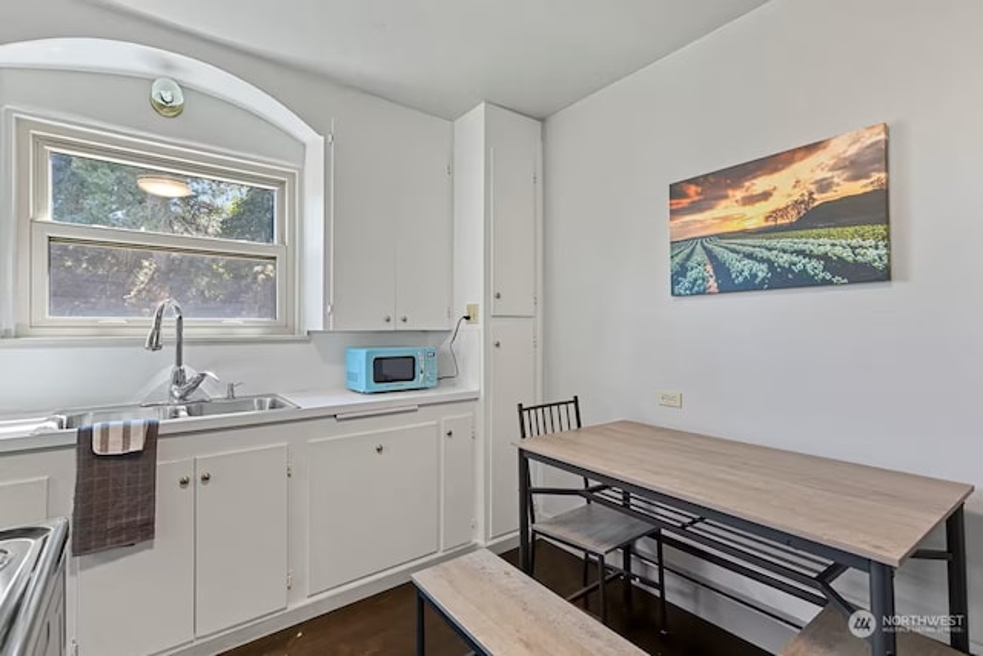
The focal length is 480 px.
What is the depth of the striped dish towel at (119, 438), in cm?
171.2
